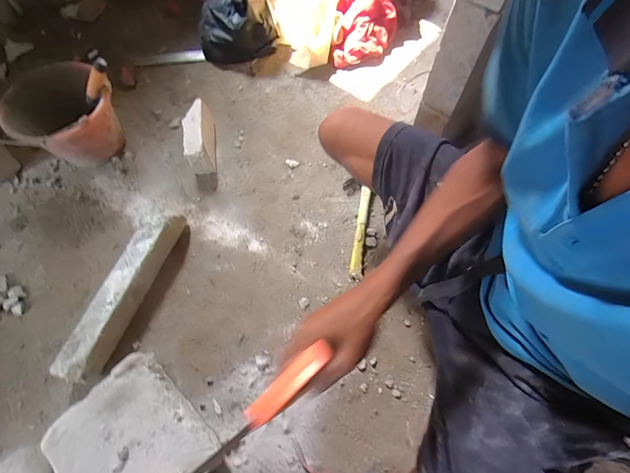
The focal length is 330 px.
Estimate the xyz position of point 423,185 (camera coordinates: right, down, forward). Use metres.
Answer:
(0.174, -0.081, 0.536)

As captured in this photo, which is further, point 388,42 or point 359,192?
point 388,42

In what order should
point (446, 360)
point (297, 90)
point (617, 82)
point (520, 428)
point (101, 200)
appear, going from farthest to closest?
point (297, 90) → point (101, 200) → point (446, 360) → point (520, 428) → point (617, 82)

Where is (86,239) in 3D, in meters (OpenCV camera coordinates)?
(-0.563, 0.007, 0.821)

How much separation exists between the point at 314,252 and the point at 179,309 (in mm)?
327

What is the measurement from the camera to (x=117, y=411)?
1.924ft

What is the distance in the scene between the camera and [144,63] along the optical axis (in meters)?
1.071

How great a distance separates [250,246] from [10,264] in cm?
57.8

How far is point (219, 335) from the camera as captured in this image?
28.16 inches

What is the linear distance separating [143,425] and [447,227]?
59.3cm

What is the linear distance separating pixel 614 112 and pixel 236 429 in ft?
2.328

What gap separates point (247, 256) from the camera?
2.591 ft

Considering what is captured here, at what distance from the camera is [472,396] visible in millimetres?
429

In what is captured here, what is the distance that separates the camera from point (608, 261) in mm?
185

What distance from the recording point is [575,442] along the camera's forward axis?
360 millimetres

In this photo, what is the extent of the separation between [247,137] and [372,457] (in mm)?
819

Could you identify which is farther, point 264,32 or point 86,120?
point 264,32

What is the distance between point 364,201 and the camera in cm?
81.7

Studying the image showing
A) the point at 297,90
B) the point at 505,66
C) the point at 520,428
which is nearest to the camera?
the point at 505,66

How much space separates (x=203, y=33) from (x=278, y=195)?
65.5 centimetres

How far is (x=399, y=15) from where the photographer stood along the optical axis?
1055mm

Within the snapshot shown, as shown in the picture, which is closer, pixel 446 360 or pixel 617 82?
pixel 617 82

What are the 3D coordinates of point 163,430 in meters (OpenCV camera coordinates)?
(-0.262, 0.333, 0.574)
